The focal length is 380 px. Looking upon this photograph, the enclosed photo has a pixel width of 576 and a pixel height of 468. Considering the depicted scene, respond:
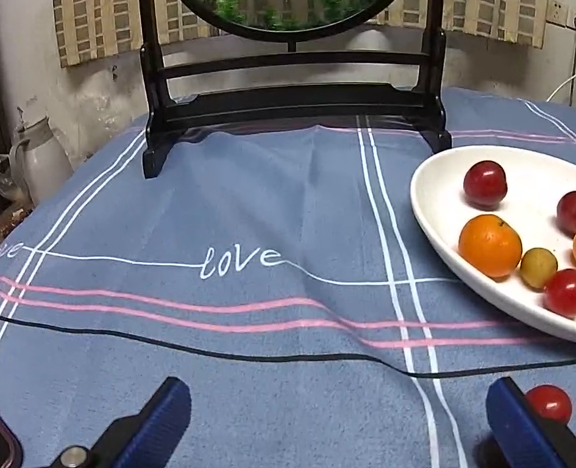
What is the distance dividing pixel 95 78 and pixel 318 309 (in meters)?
1.255

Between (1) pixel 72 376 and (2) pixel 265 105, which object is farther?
(2) pixel 265 105

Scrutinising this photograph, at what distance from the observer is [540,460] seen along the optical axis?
0.061m

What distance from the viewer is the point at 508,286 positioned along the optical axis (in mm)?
215

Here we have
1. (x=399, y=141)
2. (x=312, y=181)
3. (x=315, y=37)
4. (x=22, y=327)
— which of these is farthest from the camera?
(x=399, y=141)

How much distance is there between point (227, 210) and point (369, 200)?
122mm

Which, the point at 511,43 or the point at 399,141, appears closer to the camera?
the point at 399,141

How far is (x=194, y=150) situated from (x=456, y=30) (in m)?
0.804

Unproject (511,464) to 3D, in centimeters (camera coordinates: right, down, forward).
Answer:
(6.0, 6.3, 7.5)

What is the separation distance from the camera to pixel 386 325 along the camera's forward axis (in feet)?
0.682

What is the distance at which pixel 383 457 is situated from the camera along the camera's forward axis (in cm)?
14.5

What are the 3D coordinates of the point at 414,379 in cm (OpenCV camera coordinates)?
(6.6, 7.6, 17.7)

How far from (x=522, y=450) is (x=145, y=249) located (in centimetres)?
28.3

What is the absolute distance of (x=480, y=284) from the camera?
0.187 m

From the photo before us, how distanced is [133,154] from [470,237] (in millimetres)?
399

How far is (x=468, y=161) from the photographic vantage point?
12.76 inches

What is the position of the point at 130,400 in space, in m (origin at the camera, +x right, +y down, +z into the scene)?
(-0.090, 0.088, 0.178)

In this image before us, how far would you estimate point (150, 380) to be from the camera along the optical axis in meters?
0.189

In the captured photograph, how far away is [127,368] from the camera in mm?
194

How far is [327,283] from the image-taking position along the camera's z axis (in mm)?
243

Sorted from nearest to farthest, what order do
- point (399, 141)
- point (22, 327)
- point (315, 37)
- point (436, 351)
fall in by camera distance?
1. point (436, 351)
2. point (22, 327)
3. point (315, 37)
4. point (399, 141)

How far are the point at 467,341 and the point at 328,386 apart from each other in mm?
84

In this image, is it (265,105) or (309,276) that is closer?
(309,276)
